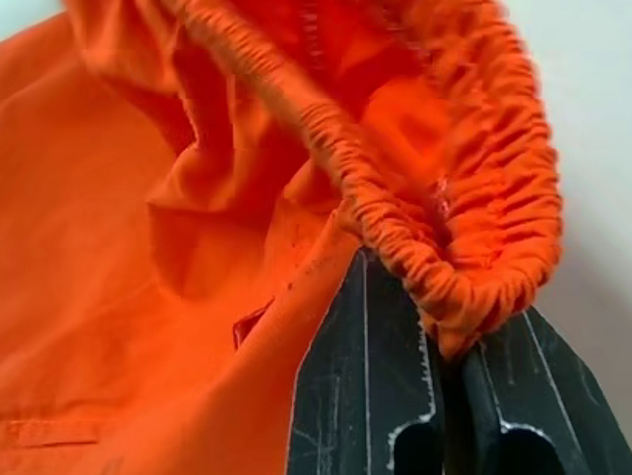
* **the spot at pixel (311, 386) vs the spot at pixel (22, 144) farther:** the spot at pixel (22, 144)
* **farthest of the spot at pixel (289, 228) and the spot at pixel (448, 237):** the spot at pixel (289, 228)
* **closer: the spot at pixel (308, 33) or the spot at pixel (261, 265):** the spot at pixel (308, 33)
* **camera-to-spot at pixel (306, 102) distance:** 7.8 cm
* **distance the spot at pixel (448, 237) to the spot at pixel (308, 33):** 5.6 cm
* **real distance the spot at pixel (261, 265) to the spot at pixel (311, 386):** 10.2 cm
